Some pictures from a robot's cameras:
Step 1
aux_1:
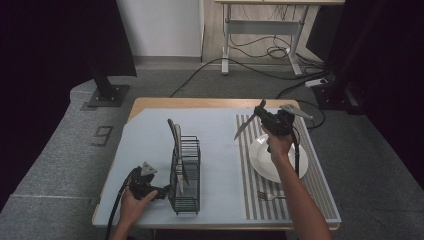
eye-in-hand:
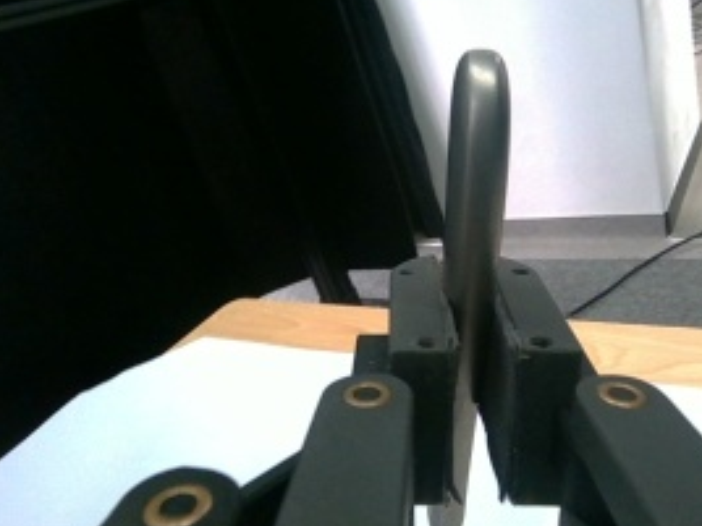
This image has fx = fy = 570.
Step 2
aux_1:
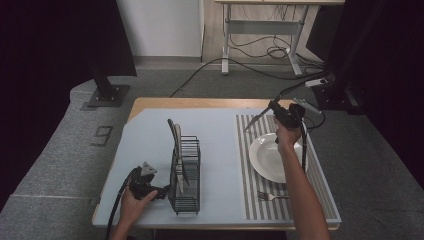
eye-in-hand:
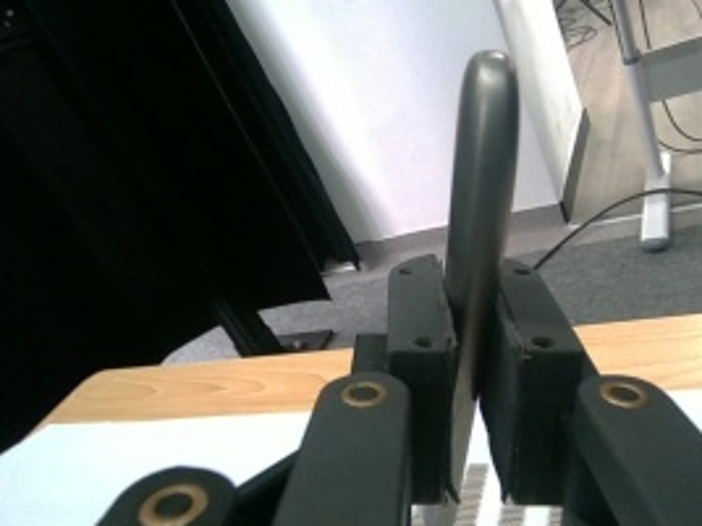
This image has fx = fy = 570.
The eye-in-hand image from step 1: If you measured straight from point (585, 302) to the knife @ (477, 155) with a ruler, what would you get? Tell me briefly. Close to 1.57 m.
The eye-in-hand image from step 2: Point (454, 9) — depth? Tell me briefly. Roughly 1.51 m.
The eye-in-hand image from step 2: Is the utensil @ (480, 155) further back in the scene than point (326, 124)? no
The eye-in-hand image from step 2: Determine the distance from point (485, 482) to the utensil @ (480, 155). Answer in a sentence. They're about 0.23 m apart.
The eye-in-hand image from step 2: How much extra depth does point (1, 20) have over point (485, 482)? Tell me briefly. Something like 1.05 m.
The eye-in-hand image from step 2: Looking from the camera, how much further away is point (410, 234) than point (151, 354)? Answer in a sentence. My estimate is 0.37 m.
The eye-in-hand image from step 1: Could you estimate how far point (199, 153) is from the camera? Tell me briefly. Depth: 1.57 m.
